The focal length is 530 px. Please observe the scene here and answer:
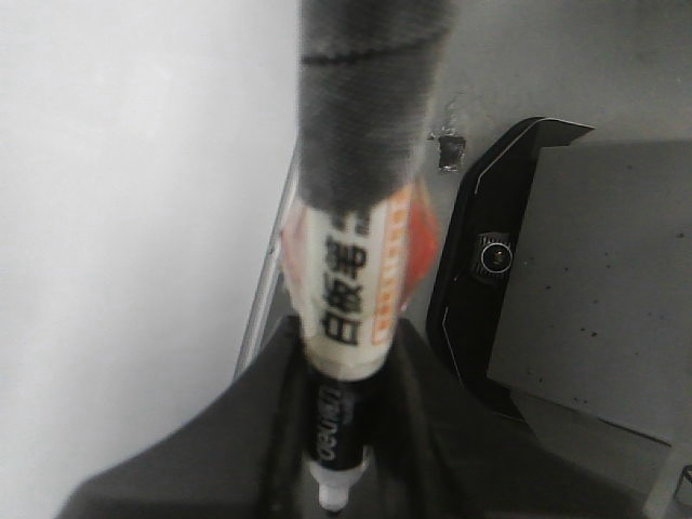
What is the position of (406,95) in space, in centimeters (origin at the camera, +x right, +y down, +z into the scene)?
(0.8, -1.8, 6.8)

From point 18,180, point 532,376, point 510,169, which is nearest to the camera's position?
point 18,180

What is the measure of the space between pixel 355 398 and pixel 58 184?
212 mm

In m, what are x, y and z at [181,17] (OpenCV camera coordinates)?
(-0.087, -0.114, 0.280)

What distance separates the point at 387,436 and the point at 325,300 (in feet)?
0.098

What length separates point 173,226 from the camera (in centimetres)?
29.8

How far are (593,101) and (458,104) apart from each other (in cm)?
25.3

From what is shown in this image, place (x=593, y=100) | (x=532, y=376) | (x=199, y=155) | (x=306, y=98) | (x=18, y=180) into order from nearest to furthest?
(x=306, y=98), (x=18, y=180), (x=199, y=155), (x=532, y=376), (x=593, y=100)

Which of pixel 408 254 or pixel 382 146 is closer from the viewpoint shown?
pixel 382 146

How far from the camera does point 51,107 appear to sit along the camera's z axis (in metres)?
0.247

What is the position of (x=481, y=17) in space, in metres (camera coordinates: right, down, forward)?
(0.265, -0.428, 1.050)

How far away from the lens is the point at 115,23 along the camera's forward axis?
26.0 cm

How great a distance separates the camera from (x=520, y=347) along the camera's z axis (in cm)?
76.1

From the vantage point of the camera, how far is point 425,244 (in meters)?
0.100

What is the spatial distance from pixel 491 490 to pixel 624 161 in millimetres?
665

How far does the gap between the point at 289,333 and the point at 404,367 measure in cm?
2.9

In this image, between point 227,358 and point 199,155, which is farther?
point 227,358

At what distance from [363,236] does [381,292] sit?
13 millimetres

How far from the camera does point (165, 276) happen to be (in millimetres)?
300

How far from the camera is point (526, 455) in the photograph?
69mm

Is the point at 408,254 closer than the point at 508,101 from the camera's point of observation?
Yes

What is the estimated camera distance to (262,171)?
13.20 inches

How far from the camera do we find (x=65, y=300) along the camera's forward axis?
26.2cm
